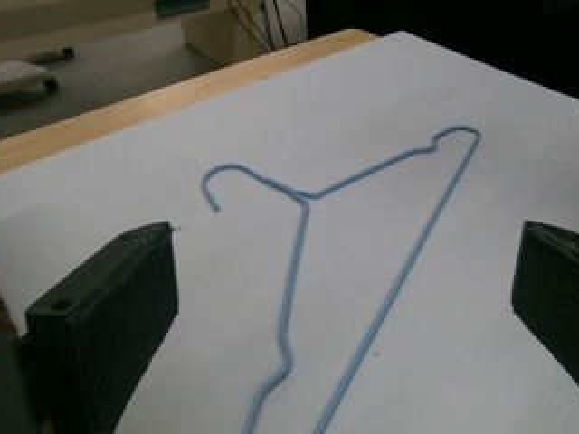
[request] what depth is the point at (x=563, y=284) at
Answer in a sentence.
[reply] That's 7.8 cm.
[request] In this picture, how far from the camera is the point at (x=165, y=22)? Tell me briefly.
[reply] Roughly 137.6 cm from the viewpoint.
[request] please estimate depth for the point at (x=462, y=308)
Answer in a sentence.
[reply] The camera is 26.8 cm from the point at (x=462, y=308).
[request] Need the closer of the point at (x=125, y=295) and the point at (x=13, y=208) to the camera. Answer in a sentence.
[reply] It's the point at (x=125, y=295).
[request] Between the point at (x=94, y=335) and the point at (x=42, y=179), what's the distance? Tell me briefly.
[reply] Around 36.2 cm.
